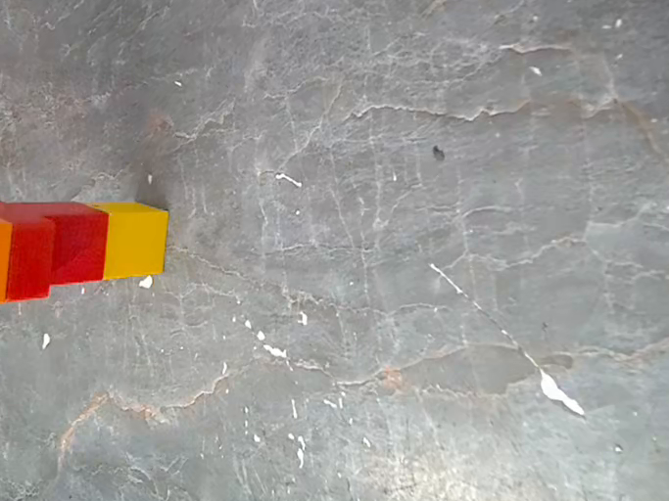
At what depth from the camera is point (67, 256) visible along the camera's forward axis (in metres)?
0.299

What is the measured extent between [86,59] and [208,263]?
0.514 feet

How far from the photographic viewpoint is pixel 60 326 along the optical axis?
16.38 inches

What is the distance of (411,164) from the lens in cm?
25.8

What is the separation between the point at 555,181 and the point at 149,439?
0.253 meters

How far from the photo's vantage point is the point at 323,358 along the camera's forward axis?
0.290 m

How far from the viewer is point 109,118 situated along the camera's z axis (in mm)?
374

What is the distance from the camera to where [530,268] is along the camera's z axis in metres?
0.235

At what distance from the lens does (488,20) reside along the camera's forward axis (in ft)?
0.774

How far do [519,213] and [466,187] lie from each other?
2.1cm

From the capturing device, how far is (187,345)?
1.122 feet

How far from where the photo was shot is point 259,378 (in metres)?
0.314

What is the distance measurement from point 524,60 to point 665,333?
0.302ft

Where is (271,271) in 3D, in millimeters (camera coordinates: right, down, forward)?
(-31, 8, 305)

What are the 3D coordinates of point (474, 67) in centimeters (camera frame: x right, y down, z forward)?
(5.0, -6.3, 24.0)

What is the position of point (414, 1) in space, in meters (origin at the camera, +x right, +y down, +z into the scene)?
(0.030, -0.091, 0.252)
